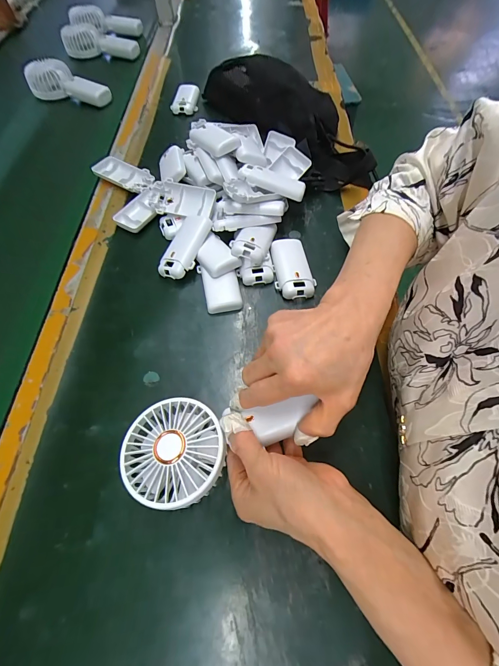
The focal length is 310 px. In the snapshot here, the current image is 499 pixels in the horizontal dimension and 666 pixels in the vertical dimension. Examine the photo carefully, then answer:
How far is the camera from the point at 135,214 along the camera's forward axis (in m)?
0.445

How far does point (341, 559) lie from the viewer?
0.185 m

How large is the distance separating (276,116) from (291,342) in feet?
1.594

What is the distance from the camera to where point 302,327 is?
0.748ft

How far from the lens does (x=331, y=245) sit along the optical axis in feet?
1.400

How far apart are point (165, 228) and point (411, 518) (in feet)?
1.383

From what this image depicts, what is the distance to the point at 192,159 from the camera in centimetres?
46.7

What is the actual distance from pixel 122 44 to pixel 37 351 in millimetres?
863

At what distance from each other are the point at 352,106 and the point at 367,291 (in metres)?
1.547

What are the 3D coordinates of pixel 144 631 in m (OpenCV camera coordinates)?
(-0.080, 0.226, 0.231)

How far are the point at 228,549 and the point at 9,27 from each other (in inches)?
55.64

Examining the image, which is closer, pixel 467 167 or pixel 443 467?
pixel 443 467

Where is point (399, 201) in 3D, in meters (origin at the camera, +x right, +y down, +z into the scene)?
(0.139, -0.121, 0.282)

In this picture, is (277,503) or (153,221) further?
(153,221)

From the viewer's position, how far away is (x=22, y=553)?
0.253 meters

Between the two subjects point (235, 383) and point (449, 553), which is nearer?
point (449, 553)

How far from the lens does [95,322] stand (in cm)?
36.3

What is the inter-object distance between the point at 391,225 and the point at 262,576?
12.50 inches

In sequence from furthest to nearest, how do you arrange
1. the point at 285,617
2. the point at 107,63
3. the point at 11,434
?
the point at 107,63 → the point at 11,434 → the point at 285,617

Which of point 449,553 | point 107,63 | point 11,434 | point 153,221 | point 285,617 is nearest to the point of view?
point 449,553

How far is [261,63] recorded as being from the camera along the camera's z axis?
556 millimetres

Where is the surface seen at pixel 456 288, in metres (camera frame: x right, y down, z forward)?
(0.140, -0.030, 0.206)

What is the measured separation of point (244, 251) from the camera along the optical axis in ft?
1.234
